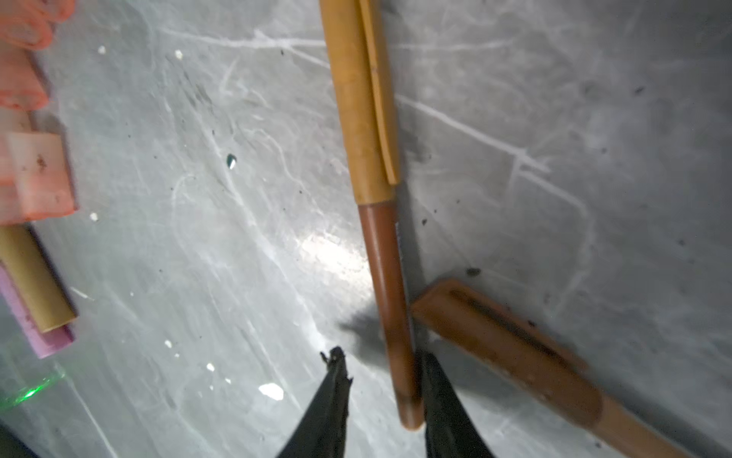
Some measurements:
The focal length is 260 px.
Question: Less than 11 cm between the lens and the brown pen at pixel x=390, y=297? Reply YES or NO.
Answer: YES

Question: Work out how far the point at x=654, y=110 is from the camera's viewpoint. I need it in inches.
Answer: approximately 2.5 in

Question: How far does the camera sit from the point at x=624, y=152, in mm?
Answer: approximately 67 mm

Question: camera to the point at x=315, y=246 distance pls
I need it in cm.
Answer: approximately 9.7 cm

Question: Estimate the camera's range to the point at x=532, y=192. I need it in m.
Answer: approximately 0.074 m

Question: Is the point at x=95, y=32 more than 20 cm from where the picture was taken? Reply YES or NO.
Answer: NO

